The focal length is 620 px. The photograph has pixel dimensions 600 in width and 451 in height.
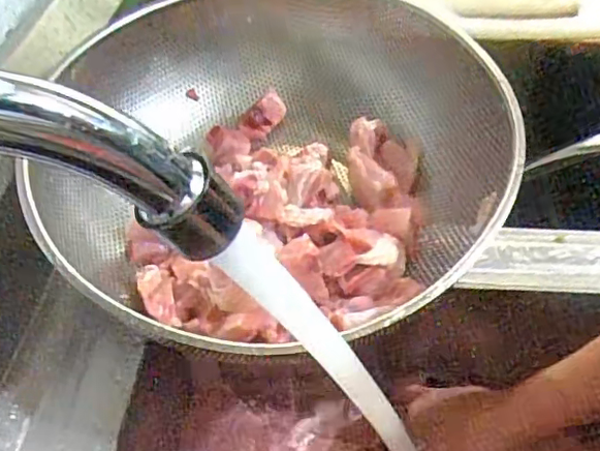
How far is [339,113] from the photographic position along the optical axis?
0.542 meters

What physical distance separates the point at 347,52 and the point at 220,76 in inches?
4.48

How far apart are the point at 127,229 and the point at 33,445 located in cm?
16.7

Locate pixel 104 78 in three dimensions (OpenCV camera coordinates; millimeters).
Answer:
(-162, -122, 513)

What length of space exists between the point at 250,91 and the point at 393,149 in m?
0.140

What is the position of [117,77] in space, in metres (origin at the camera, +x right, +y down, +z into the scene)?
(-0.153, -0.124, 0.520)

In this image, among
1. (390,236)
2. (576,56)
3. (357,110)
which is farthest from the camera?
(576,56)

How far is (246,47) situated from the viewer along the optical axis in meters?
0.546

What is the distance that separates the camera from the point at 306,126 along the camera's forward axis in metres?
0.556

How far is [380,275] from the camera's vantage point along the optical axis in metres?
0.416

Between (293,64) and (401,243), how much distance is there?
0.199 metres

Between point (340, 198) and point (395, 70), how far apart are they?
12.6 cm

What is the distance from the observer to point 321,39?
0.525 meters

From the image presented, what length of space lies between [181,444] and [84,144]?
460 mm

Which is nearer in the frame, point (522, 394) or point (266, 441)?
point (522, 394)

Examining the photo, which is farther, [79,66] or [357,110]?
[357,110]

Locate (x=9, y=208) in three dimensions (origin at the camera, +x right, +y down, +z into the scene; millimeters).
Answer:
(-187, -11, 396)

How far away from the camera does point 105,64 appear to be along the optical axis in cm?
51.0

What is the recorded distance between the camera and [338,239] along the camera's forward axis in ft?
1.406

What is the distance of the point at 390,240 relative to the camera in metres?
0.436

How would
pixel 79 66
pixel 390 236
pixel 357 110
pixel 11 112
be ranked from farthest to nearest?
pixel 357 110
pixel 79 66
pixel 390 236
pixel 11 112

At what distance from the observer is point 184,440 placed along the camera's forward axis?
0.542 m

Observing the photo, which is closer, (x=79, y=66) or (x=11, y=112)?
(x=11, y=112)
